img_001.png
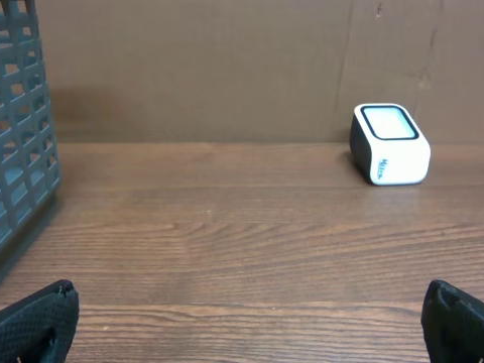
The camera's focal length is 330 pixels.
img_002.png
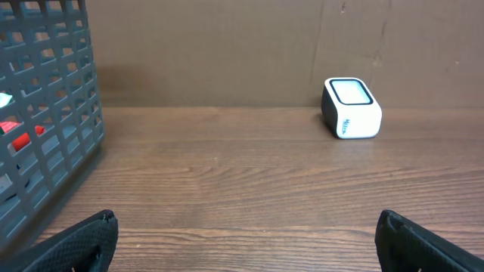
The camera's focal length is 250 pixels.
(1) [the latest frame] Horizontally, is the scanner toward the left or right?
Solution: Right
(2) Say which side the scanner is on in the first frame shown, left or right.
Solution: Right
